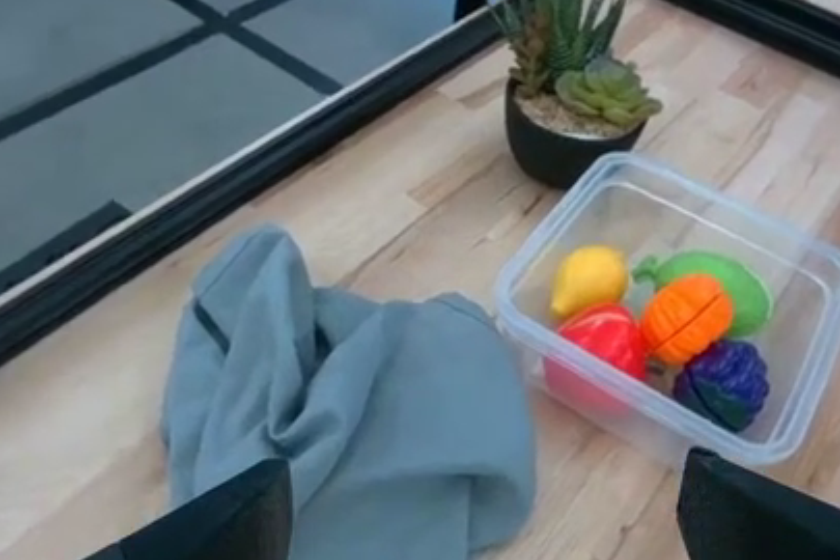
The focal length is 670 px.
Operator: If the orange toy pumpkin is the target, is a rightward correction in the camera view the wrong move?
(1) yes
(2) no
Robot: 2
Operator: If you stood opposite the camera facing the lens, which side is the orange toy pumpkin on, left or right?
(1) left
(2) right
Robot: 1
